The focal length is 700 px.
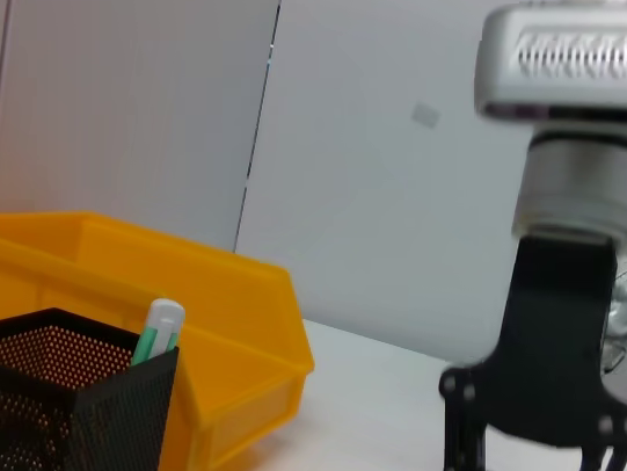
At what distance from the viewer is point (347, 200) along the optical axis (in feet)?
2.705

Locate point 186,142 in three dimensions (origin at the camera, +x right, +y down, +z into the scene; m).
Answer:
(-0.127, -0.093, 0.712)

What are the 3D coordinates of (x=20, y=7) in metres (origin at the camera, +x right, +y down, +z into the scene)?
(-0.196, -0.153, 0.484)

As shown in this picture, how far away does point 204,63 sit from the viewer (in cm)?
70.9

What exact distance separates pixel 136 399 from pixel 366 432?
0.941 feet

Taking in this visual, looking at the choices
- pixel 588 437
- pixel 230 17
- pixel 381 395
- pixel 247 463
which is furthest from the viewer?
pixel 230 17

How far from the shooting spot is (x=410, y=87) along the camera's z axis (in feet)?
2.597

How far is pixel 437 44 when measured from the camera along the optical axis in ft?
2.556

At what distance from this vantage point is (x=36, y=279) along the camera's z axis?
408 mm

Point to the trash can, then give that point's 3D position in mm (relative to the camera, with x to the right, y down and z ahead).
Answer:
[208, 316], at (-76, 58, 509)

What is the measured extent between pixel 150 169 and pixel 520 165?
0.392 metres

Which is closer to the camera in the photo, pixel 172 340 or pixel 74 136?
pixel 172 340

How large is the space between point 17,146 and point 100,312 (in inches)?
7.27

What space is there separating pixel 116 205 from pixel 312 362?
10.02 inches

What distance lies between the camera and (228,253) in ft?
1.662

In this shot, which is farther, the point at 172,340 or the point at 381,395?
the point at 381,395

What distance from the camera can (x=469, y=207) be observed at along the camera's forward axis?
78.8 centimetres

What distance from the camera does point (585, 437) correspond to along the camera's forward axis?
0.287m

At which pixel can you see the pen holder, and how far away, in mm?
[57,420], 262 mm
